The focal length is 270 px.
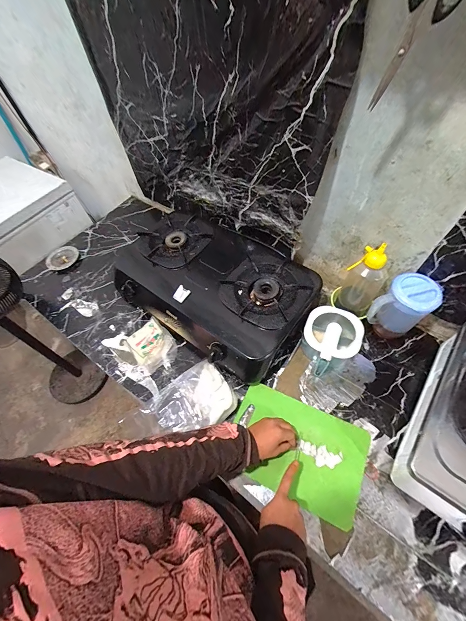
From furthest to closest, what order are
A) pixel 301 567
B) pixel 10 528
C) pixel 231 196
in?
pixel 231 196 > pixel 301 567 > pixel 10 528

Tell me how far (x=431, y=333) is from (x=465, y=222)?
13.48 inches

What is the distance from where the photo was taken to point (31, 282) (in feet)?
3.426

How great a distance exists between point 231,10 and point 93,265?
861 mm

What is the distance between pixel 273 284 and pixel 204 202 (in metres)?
0.431

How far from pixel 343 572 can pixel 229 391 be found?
1.312 feet

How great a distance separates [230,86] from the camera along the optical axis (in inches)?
23.59

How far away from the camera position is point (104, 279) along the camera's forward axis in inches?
38.99

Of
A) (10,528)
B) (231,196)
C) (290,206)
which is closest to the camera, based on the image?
(10,528)

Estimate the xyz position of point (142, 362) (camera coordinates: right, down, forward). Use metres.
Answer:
(-0.251, 0.144, 0.745)

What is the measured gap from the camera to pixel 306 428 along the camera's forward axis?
647 mm

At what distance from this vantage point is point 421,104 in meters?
0.431

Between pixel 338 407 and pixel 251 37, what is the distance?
0.806 metres

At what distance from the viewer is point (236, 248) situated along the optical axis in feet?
3.198

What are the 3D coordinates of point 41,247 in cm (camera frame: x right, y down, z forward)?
(-91.0, -30.1, 128.7)

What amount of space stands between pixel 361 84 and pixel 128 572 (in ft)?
2.435

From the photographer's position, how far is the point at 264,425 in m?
0.578

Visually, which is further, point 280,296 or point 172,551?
point 280,296

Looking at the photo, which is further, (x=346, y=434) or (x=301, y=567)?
(x=346, y=434)

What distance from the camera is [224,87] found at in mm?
608

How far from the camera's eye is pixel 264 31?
485 mm

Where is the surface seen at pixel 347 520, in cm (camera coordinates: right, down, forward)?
(23.1, 42.6, 54.8)

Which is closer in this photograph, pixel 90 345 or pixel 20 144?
pixel 90 345
